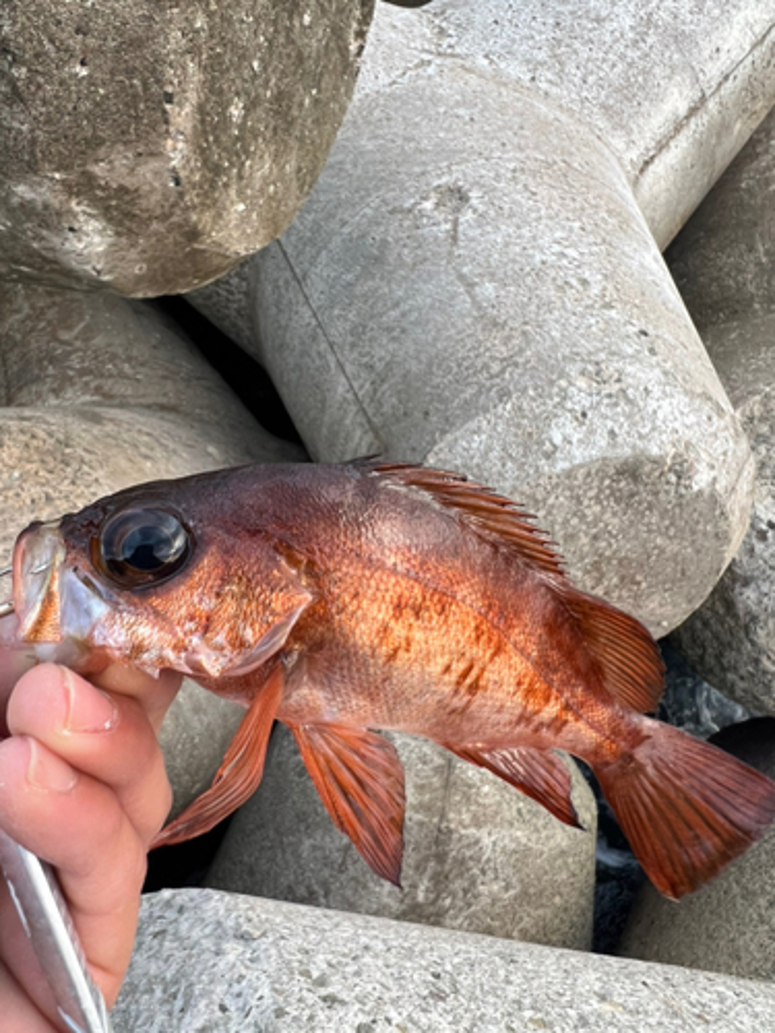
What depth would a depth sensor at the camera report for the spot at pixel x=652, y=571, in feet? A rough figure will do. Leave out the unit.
6
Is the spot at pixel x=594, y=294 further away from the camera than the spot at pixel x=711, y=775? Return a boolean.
true
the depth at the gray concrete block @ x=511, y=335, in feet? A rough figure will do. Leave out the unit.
6
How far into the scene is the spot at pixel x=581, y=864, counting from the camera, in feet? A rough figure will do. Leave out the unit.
7
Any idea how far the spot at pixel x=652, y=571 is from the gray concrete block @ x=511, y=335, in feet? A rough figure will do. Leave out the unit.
1
